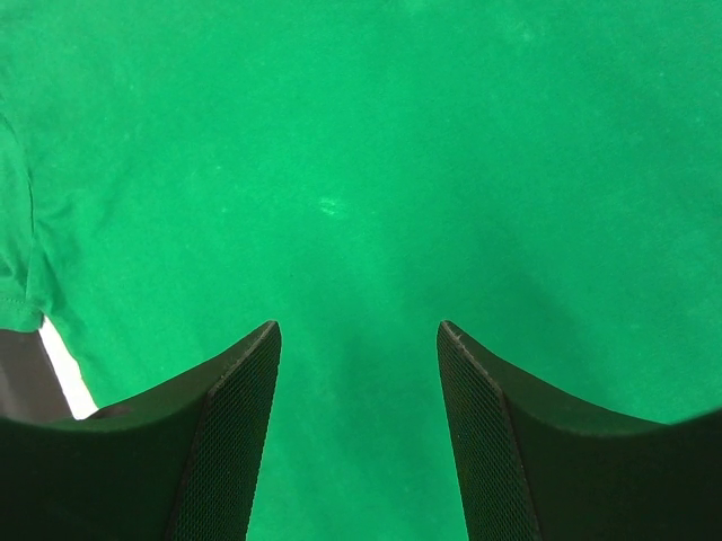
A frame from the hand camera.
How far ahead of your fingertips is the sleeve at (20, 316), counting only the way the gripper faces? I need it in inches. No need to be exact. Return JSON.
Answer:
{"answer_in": 4}
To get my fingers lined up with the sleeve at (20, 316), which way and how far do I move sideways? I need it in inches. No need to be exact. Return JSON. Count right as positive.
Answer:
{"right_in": -9}
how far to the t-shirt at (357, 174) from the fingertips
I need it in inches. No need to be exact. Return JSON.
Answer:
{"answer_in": 4}
